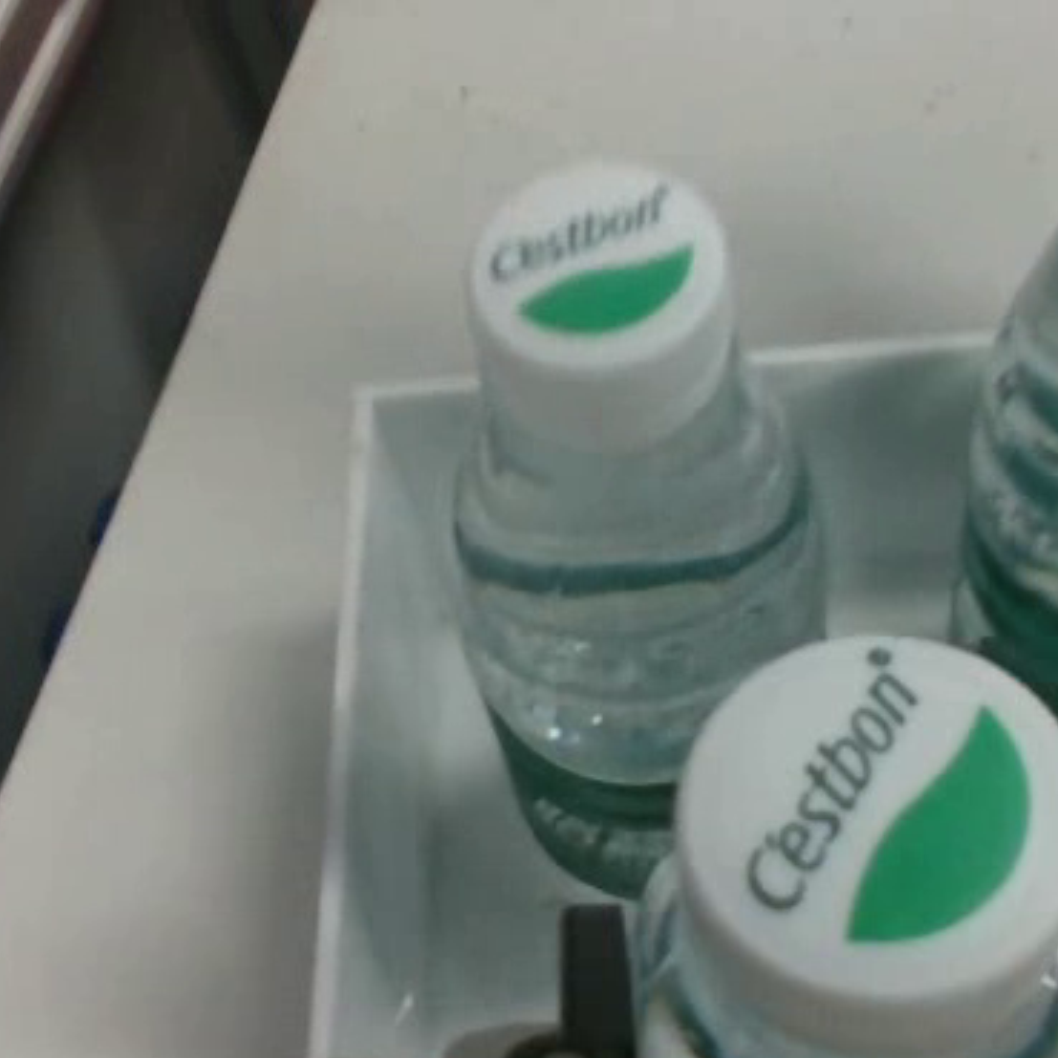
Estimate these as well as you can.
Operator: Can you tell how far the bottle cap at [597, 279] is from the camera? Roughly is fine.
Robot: Close to 21 centimetres.
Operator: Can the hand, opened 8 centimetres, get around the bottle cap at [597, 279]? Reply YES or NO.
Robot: YES
